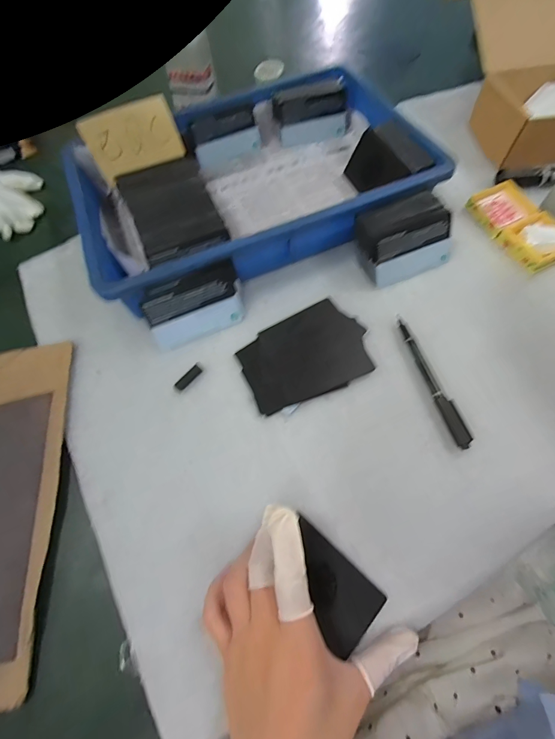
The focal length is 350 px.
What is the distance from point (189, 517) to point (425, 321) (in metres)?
0.278

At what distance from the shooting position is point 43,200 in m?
0.457

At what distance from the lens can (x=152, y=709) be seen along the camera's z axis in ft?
0.722

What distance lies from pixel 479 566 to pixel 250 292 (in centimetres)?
30.7

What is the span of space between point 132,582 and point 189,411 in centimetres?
13.6

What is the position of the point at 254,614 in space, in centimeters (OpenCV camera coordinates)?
(-1.4, 15.1, 21.3)

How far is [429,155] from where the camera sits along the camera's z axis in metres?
0.356

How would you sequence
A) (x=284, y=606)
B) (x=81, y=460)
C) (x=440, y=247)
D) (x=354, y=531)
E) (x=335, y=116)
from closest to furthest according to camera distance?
(x=284, y=606)
(x=354, y=531)
(x=81, y=460)
(x=440, y=247)
(x=335, y=116)

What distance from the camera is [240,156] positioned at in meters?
0.464

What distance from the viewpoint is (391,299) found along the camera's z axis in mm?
348

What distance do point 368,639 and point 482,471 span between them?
151 millimetres

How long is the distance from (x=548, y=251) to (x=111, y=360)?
456mm

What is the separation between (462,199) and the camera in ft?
1.316

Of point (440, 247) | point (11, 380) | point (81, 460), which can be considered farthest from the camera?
point (440, 247)

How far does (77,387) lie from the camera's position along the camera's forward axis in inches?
12.92

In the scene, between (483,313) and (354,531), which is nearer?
(354,531)

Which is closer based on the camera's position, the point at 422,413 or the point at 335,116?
the point at 422,413

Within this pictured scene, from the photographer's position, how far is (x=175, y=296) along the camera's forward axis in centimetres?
32.3

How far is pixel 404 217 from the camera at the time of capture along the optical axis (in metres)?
0.339

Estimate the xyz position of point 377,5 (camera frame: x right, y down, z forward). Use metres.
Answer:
(0.207, -0.750, 0.711)

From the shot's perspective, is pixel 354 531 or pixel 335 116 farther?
pixel 335 116

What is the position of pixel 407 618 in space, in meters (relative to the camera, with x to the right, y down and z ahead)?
(0.090, 0.172, 0.238)

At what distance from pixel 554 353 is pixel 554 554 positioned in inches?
35.73
